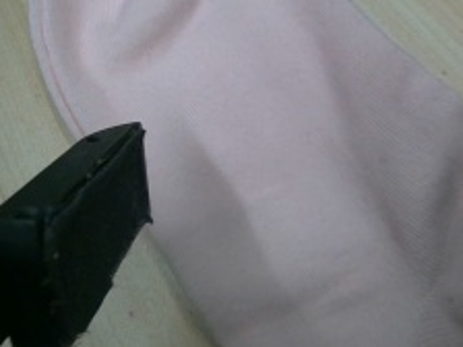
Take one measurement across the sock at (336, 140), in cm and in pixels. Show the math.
Actual span ≈ 8.5 cm
Edges: (166, 257), (431, 77)
Span in pixels = √((431 − 166)² + (257 − 77)²) = 320 px
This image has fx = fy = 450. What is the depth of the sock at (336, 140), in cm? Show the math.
Distance = focal length × actual span ÷ span in pixels = 450 × 8.5 ÷ 320 = 12.0 cm
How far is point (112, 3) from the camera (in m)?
0.144
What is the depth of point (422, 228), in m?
0.113
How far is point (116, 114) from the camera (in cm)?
12.8
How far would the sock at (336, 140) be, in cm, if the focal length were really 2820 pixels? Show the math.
Distance = focal length × actual span ÷ span in pixels = 2820 × 8.5 ÷ 320 = 74.9 cm
